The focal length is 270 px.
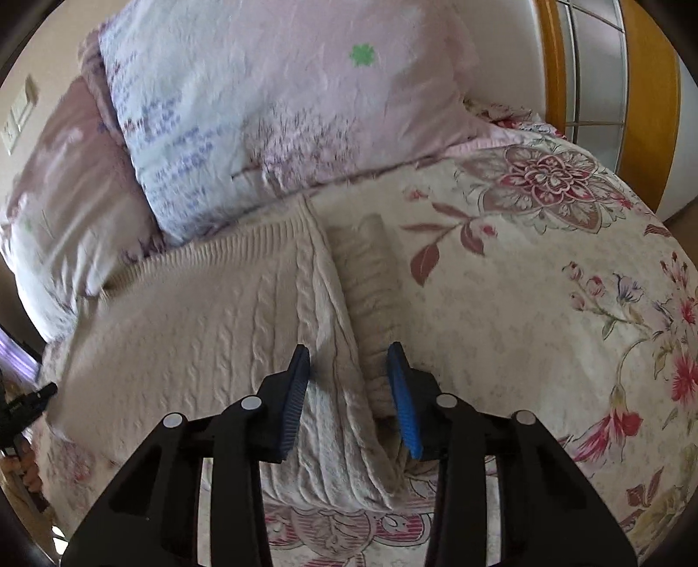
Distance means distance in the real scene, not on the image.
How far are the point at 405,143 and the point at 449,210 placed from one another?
92 millimetres

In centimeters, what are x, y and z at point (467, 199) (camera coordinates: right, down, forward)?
(10.6, -7.5, 21.4)

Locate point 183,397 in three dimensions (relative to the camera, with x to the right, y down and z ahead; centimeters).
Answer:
(-10.3, 7.1, 13.5)

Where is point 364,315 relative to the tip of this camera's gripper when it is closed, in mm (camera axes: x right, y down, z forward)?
(8, -19, 22)

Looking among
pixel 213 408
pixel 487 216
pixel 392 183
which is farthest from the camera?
pixel 392 183

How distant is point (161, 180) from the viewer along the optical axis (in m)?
0.245

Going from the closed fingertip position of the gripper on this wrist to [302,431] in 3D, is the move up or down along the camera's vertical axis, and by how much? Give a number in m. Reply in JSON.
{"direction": "down", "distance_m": 0.029}

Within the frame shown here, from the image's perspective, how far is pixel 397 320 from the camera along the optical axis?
0.151 meters

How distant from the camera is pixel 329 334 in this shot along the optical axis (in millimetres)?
131

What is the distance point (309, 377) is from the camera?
4.71 inches

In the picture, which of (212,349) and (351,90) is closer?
(212,349)

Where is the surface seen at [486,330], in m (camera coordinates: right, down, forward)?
(0.080, 0.027, 0.139)

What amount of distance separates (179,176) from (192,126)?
6.2 cm

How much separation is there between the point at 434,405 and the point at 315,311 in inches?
3.47

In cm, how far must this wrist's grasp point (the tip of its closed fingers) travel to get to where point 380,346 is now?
1.8

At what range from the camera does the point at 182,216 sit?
271 mm

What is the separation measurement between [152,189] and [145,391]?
0.242 meters

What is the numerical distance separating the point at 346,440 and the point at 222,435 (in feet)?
0.175

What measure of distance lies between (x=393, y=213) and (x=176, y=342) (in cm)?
20.9

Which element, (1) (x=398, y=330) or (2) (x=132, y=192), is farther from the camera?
(2) (x=132, y=192)

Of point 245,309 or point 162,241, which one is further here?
point 162,241

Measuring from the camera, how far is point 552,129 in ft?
0.832

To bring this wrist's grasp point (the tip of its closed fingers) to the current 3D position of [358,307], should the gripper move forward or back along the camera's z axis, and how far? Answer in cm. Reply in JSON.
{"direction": "forward", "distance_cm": 2.6}

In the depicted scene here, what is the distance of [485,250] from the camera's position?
175 millimetres

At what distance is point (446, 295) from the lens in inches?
6.39

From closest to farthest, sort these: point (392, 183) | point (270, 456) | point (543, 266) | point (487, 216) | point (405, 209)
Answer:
point (270, 456)
point (543, 266)
point (487, 216)
point (405, 209)
point (392, 183)

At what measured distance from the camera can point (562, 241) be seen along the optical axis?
6.19 inches
